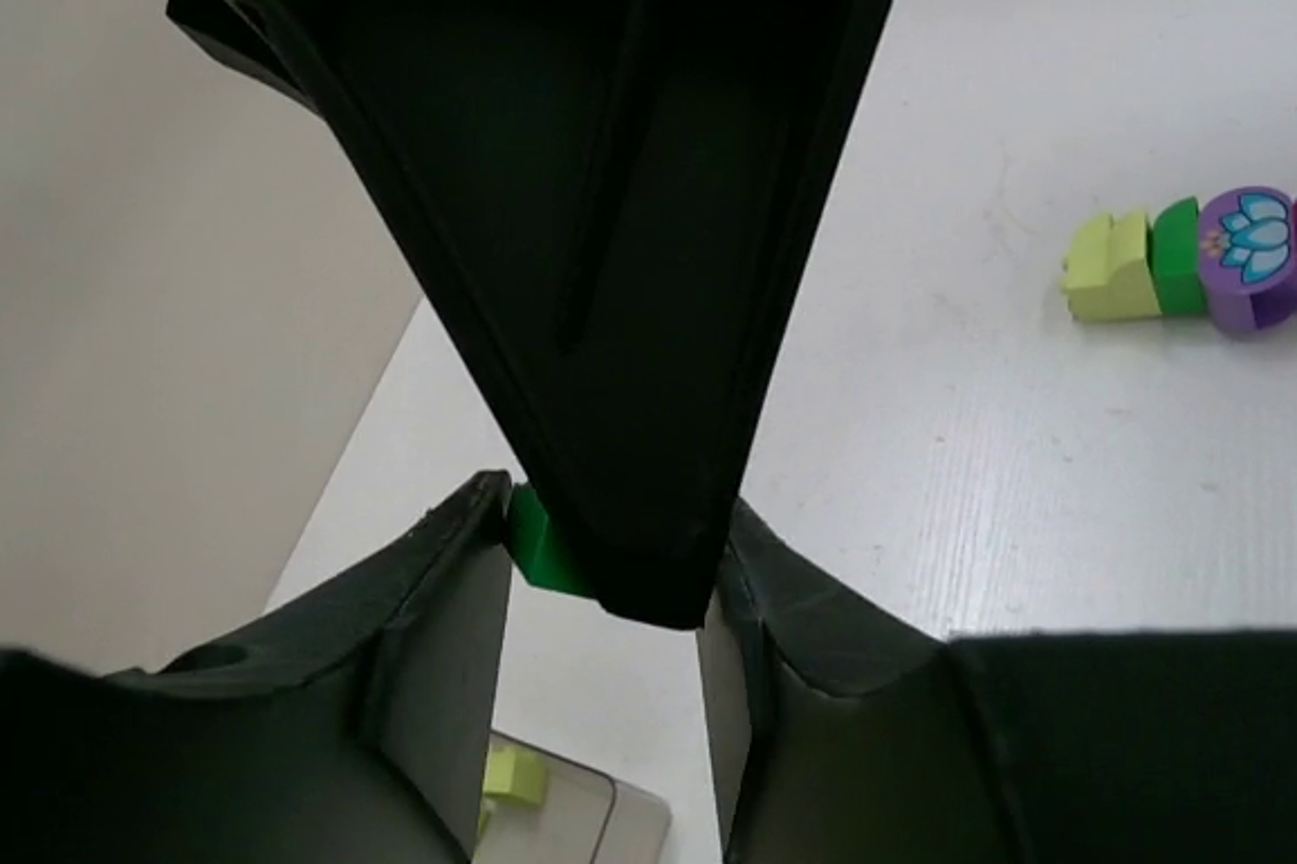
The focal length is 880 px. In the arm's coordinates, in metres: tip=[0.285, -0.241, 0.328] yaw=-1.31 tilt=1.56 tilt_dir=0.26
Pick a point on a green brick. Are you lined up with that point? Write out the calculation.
Green brick: pixel (1174, 227)
Where the gripper would land if lowered straight down: (966, 841)
Offset right in the image ≈ 0.170 m
Offset up in the image ≈ 0.250 m
Image right, in the arm's axes = (cos(yaw), sin(yaw)) = (cos(-1.31), sin(-1.31)) = (0.258, -0.966)
Image up, in the arm's axes = (-sin(yaw), cos(yaw)) = (0.966, 0.258)
Move = offset right × image right + offset up × image up = 0.170 × (0.258, -0.966) + 0.250 × (0.966, 0.258) = (0.285, -0.100) m
Goal = tip + move = (0.285, -0.241) + (0.285, -0.100) = (0.570, -0.341) m
Distance to move = √(0.285² + (-0.100)²) = 0.302 m
Lined up (within 0.02 m)? 0.302 ≥ 0.02, so no
